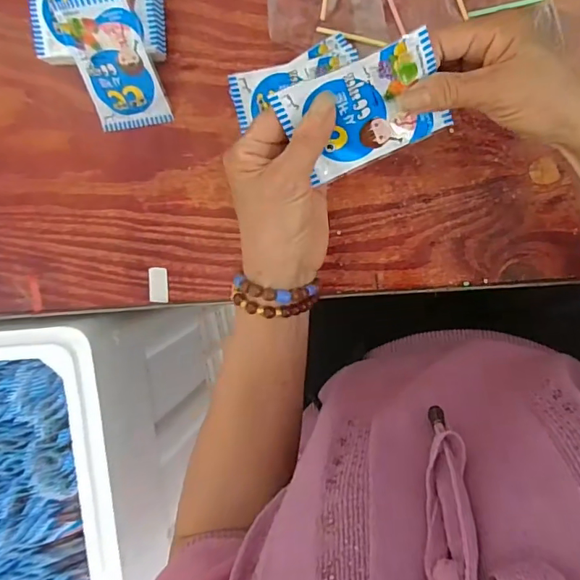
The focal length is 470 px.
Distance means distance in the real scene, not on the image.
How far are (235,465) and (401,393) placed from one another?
4.74 inches

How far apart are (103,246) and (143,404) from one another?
18.3 centimetres

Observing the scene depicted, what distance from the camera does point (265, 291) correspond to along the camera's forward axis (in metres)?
0.301

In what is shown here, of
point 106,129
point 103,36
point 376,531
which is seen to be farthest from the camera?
point 106,129

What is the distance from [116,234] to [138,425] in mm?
209

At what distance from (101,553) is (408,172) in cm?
45.3

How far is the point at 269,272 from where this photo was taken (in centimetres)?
30.3

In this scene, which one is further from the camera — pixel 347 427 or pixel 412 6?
pixel 412 6

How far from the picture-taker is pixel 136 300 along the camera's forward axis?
0.475m

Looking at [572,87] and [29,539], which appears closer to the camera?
[572,87]

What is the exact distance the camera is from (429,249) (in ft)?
1.290

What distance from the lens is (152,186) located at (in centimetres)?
44.4

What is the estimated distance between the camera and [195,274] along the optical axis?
1.490 feet

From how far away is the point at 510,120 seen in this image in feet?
0.830

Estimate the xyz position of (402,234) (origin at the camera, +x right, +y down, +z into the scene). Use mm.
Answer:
(101, -50, 396)

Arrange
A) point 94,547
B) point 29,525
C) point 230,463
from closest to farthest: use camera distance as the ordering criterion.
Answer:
point 230,463 → point 94,547 → point 29,525

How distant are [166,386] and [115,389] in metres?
0.086

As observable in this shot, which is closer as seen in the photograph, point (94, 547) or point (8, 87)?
point (8, 87)

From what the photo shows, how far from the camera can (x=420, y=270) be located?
15.72 inches

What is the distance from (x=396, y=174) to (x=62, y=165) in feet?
0.992

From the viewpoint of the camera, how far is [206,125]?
42.1 cm

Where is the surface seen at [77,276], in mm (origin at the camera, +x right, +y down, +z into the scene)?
(-191, -18, 480)

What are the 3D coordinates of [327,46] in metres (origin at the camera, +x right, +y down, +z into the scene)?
(0.033, -0.199, 0.362)
